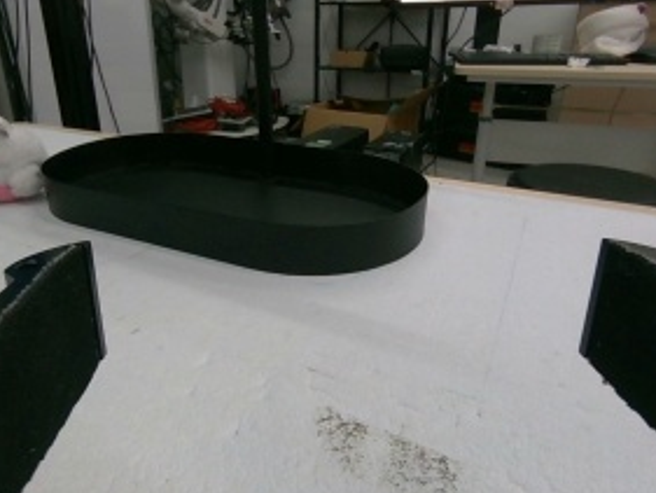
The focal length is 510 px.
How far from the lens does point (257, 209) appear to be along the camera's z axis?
1.213 feet

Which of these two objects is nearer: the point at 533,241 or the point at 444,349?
the point at 444,349

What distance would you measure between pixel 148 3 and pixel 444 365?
8.680 feet

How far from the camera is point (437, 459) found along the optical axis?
17.0cm

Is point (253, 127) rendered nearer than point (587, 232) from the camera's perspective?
No

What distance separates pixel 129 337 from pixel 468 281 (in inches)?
6.90

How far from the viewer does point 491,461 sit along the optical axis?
169mm

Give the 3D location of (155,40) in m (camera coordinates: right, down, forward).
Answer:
(-0.941, -1.121, 2.676)

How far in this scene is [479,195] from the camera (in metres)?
0.411

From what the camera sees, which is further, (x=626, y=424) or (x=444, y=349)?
(x=444, y=349)

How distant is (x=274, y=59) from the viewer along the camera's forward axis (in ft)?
11.148

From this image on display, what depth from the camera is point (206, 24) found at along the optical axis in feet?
9.096

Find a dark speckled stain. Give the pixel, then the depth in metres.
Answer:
[388, 456], 0.169 metres

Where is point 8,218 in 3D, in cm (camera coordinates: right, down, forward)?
(-23.0, -2.0, 34.7)

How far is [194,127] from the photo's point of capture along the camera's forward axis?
9.287 ft

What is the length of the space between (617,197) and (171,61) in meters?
2.643

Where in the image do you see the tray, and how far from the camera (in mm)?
[260,241], 276 mm

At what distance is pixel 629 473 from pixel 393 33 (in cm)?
327.2

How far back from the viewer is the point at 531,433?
0.181 m
